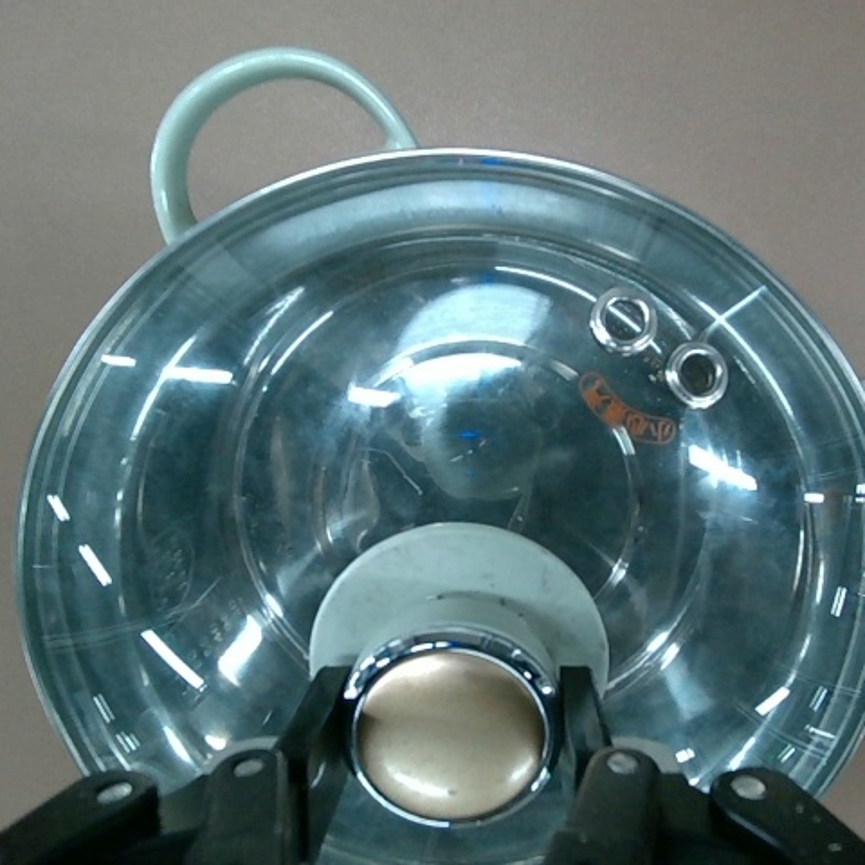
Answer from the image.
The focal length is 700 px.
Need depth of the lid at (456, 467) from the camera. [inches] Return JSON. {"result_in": 8.1}
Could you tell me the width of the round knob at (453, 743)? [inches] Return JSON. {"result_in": 1.5}
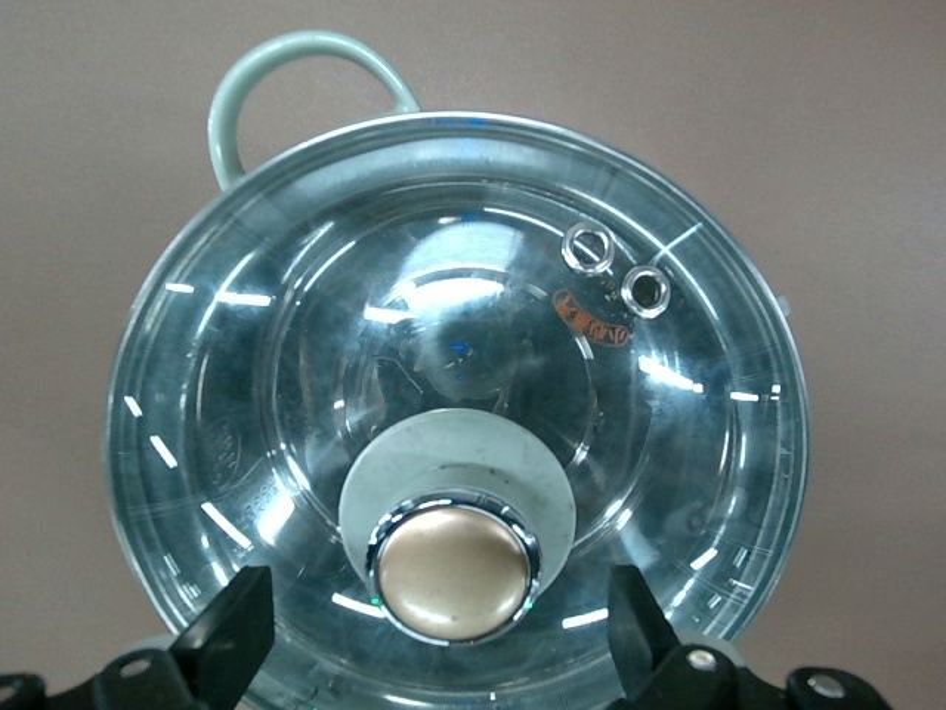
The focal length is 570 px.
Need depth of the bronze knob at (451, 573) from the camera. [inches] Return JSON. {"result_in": 5.6}
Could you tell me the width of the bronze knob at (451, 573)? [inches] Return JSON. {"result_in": 1.6}
